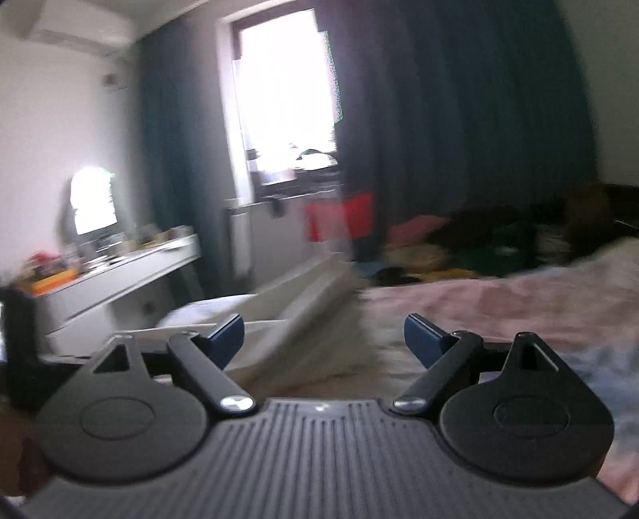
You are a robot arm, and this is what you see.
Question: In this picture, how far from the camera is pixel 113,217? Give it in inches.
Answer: It's about 64.5 in away.

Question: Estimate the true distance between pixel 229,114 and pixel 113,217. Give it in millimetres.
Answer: 1060 mm

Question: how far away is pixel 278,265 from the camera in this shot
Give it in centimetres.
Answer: I'd estimate 193.7 cm.

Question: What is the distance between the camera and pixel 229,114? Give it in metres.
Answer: Estimated at 1.753 m.

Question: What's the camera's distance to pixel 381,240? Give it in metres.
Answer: 1.624 m from the camera.

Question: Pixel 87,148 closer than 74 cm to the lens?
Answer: No

